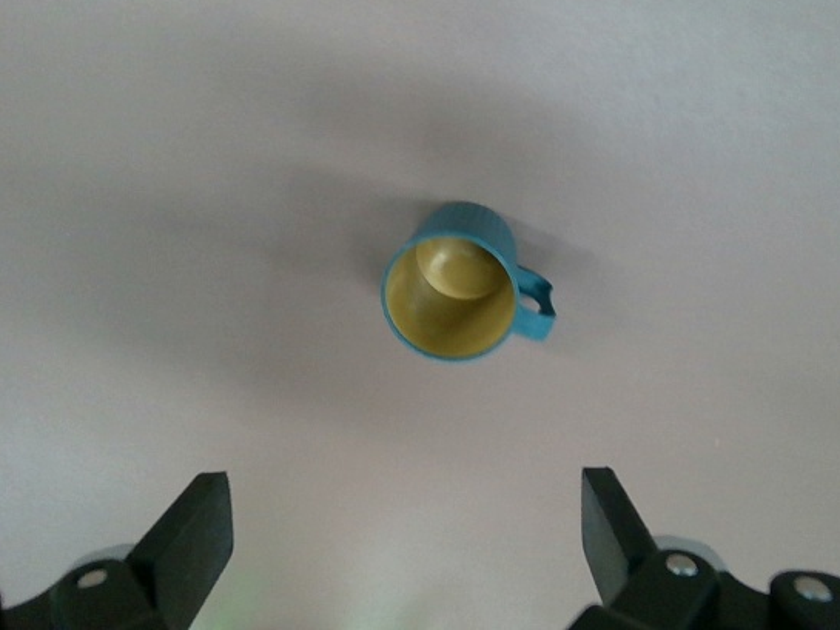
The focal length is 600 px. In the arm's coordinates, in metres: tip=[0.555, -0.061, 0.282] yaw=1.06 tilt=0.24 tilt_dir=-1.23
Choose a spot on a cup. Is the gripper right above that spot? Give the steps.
Cup: pixel (453, 284)
Going straight down, the gripper lands at: (488, 233)
Gap right in the picture ≈ -0.025 m
Gap up in the picture ≈ -0.039 m
Picture right, in the arm's axes = (cos(yaw), sin(yaw)) = (cos(1.06), sin(1.06)) = (0.489, 0.872)
Picture up, in the arm's axes = (-sin(yaw), cos(yaw)) = (-0.872, 0.489)
Move = gap right · picture right + gap up · picture up = -0.025 · (0.489, 0.872) + (-0.039) · (-0.872, 0.489) = (0.022, -0.041) m
New position = tip + move = (0.555, -0.061) + (0.022, -0.041) = (0.577, -0.102) m
Distance to move = √(0.022² + (-0.041)²) = 0.047 m
Lined up (within 0.02 m)? 0.047 ≥ 0.02, so no
